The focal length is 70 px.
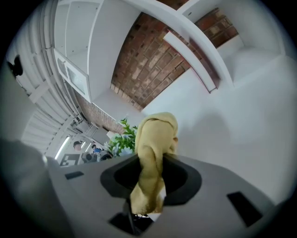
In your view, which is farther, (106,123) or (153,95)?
(106,123)

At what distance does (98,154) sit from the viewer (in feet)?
0.56

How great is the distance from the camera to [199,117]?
20.2cm

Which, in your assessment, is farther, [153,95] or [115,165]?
[153,95]

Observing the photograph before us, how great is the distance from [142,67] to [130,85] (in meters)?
0.22

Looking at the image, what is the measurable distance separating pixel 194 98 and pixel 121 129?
167.3 centimetres

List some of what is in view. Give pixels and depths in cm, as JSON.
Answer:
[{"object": "bunched yellow cloth", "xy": [155, 137], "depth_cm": 9.8}]

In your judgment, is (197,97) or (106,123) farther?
(106,123)

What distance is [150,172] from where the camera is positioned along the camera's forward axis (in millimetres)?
85

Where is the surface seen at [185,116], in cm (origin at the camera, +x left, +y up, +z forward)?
(-13.2, 1.1, 26.2)

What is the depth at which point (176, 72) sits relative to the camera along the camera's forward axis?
1.380ft

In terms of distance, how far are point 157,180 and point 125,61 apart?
0.71 m

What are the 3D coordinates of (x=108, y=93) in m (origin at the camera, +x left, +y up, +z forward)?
(0.429, 0.246, 0.617)

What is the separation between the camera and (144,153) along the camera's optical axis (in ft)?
0.30

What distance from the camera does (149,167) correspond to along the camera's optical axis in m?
0.09

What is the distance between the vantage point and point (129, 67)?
49.4cm

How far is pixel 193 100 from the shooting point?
257 millimetres

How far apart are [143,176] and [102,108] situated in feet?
2.14
